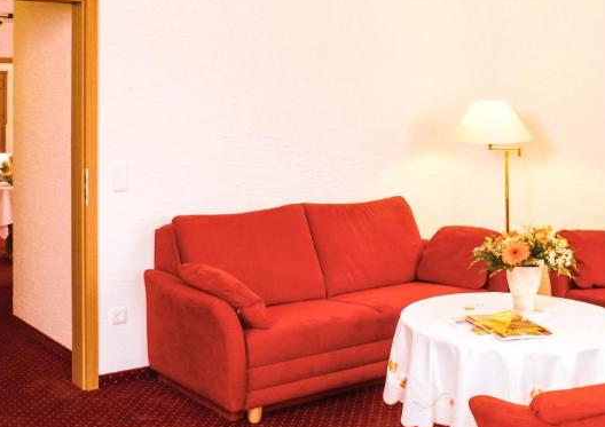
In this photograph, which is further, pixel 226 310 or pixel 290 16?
pixel 290 16

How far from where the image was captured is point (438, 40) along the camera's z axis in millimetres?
6244

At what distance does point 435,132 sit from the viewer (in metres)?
6.30

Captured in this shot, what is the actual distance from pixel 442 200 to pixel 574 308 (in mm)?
2459

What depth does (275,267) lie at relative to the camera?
496cm

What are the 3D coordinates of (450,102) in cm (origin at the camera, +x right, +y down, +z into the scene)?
(103, -77, 634)

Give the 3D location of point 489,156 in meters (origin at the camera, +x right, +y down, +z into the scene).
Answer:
(1.32, -0.40, 6.42)

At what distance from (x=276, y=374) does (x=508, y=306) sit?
44.9 inches

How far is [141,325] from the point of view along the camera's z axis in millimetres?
5096

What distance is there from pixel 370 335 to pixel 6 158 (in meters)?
8.17

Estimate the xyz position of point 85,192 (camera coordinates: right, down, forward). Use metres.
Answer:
(-1.14, -0.10, 4.84)

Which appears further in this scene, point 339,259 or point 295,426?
point 339,259

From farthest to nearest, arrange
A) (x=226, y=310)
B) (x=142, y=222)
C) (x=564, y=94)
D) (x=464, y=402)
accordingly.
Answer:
(x=564, y=94)
(x=142, y=222)
(x=226, y=310)
(x=464, y=402)

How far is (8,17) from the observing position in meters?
10.5

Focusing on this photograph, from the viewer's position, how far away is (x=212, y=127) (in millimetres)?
5246

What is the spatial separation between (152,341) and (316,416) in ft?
3.41

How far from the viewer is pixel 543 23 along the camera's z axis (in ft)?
19.9

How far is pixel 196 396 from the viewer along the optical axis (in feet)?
15.2

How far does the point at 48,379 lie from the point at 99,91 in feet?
5.32

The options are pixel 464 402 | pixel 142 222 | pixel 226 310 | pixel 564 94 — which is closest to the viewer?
pixel 464 402

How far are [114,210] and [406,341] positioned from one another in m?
1.94

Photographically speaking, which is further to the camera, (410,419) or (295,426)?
(295,426)

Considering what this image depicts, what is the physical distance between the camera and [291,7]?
217 inches
